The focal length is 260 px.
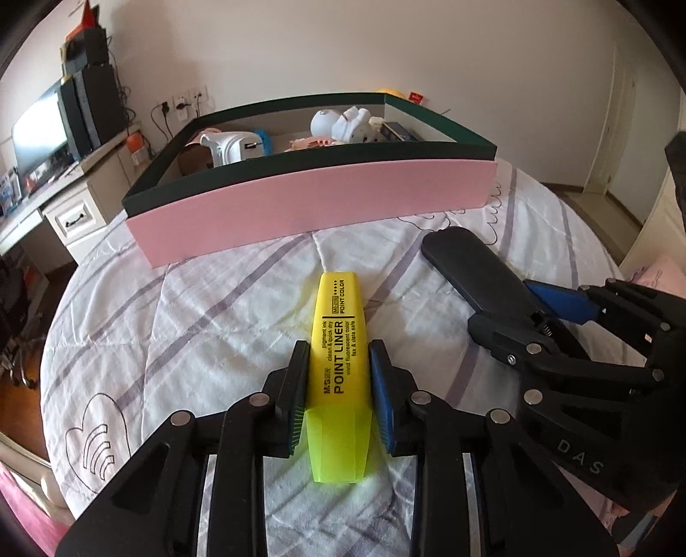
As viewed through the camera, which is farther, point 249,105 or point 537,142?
point 537,142

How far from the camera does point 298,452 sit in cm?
8.6

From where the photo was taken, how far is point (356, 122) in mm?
225

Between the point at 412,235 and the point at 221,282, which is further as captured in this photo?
the point at 412,235

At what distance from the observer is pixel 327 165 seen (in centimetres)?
14.5

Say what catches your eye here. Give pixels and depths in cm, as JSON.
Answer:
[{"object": "yellow highlighter", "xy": [340, 360], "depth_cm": 10.2}, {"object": "striped white bedspread", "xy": [206, 325], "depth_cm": 12.6}]

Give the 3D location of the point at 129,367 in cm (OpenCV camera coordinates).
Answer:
(-11.2, 4.7, 10.5)

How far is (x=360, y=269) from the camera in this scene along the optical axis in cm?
15.1

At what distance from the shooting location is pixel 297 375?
0.292 ft

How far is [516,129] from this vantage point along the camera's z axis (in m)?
1.271

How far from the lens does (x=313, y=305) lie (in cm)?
13.4

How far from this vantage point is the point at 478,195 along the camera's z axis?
0.186 meters

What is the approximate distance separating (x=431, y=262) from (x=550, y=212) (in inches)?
6.84

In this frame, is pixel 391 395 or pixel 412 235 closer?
pixel 391 395

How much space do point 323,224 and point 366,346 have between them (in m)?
0.095

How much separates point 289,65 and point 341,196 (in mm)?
1143

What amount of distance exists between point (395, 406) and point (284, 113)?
353mm

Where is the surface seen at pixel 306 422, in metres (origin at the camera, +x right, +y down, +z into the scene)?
(-0.011, 0.052, 0.087)
